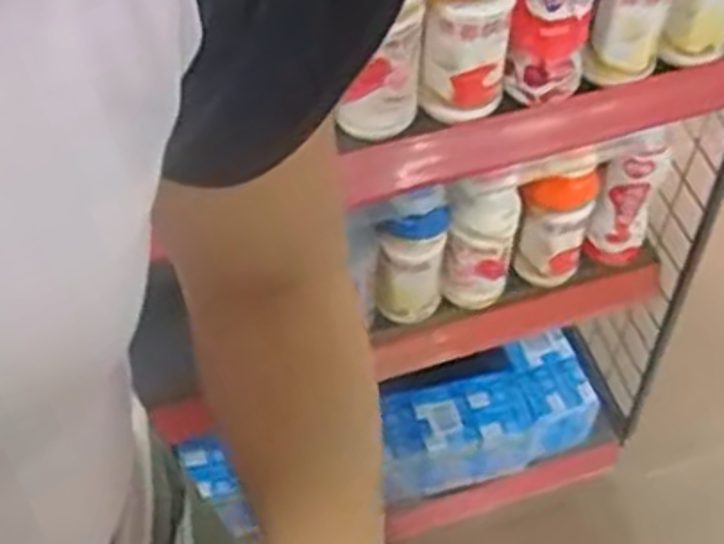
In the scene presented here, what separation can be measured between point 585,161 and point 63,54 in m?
0.772

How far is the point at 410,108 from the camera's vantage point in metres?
0.818

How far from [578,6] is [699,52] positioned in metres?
0.164

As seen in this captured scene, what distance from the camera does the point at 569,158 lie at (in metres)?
0.956

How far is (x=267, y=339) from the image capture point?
441mm

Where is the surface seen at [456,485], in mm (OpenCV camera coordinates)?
(117, 262, 1314)

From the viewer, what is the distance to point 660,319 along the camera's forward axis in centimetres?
118.6

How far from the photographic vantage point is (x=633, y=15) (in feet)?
2.653

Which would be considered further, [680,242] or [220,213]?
[680,242]

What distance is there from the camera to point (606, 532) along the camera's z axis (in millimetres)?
1568

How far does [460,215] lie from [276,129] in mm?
624

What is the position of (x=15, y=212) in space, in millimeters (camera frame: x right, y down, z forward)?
(-80, -14, 247)

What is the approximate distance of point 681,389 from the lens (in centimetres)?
170.1

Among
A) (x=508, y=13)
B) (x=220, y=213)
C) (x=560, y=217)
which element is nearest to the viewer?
(x=220, y=213)

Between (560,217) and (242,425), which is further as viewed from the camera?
(560,217)

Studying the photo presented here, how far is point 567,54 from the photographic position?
2.694ft

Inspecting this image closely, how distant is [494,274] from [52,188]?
0.820m

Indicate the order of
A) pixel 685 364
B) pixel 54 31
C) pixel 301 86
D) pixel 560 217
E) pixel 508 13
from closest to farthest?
pixel 54 31, pixel 301 86, pixel 508 13, pixel 560 217, pixel 685 364

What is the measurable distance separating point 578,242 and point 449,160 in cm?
19.7

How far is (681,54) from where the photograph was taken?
881 mm

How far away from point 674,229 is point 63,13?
0.939m

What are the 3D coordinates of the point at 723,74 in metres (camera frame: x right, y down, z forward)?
(0.311, -0.170, 0.908)

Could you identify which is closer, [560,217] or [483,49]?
[483,49]
